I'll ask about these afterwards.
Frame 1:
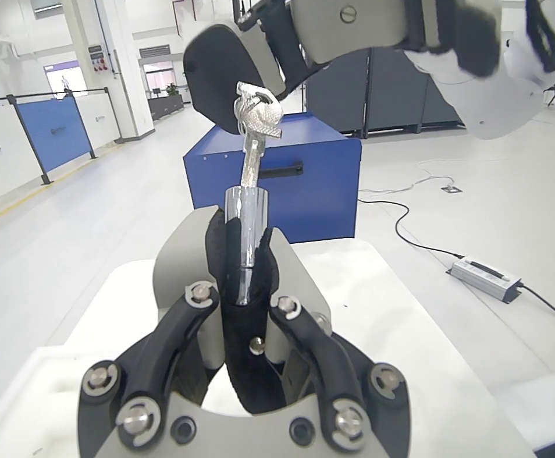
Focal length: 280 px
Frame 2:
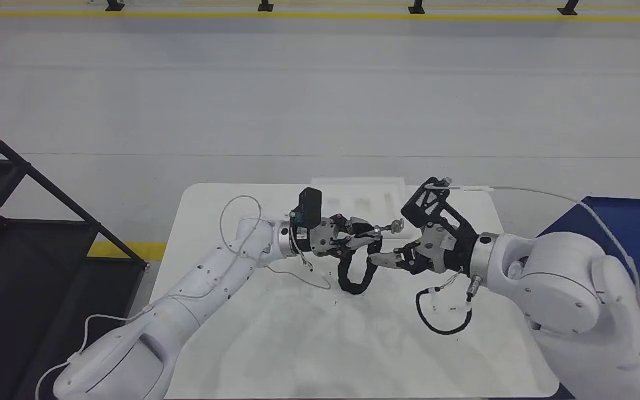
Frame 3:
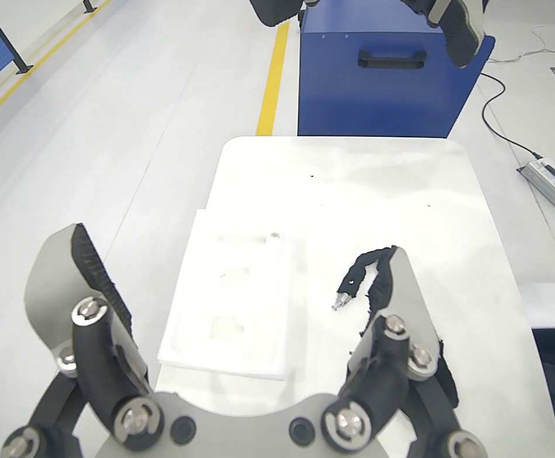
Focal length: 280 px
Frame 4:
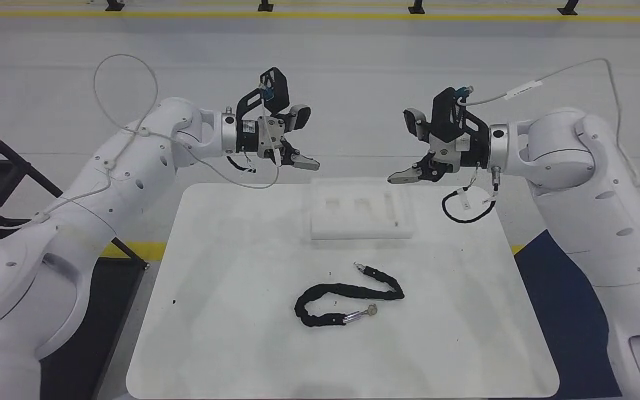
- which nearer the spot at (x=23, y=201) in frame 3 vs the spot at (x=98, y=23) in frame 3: the spot at (x=23, y=201) in frame 3
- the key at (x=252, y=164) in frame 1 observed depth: 140mm
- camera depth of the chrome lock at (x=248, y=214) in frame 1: 125mm
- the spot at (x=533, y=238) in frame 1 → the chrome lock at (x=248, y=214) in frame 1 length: 2187mm
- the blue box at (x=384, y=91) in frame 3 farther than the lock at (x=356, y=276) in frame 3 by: 182mm
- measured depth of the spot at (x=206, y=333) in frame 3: 439mm
